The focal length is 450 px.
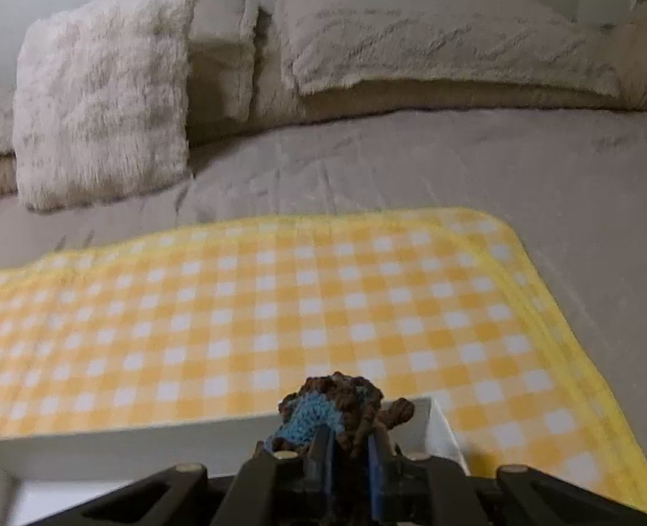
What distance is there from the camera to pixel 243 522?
6.3 cm

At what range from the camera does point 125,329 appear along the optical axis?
382 millimetres

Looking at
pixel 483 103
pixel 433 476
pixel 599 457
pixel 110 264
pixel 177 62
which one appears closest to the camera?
pixel 433 476

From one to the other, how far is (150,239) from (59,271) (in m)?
0.125

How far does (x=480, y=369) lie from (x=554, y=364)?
0.195 ft

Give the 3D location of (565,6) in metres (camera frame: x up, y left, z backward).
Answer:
(0.783, -0.675, -1.010)

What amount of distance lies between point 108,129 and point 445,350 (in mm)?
568

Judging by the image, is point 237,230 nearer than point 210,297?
No

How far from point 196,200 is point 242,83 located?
0.968ft

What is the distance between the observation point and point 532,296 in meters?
0.361

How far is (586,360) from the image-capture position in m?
0.294

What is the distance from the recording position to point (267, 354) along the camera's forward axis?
0.339 metres

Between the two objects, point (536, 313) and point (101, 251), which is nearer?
point (536, 313)

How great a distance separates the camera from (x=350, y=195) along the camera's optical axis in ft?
1.780

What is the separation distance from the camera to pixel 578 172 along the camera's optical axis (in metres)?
0.561

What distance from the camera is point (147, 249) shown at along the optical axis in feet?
1.586

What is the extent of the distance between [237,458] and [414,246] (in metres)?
0.274

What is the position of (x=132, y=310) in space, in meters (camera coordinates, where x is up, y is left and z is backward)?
(-0.041, 0.186, -0.403)

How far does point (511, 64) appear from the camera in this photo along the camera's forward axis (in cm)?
75.7

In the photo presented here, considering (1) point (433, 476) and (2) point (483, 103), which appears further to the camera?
(2) point (483, 103)

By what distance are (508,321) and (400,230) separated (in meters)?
0.162

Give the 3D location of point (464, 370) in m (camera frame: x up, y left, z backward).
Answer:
(-0.077, -0.102, -0.306)

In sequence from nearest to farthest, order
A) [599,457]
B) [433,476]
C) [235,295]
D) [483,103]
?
[433,476] → [599,457] → [235,295] → [483,103]
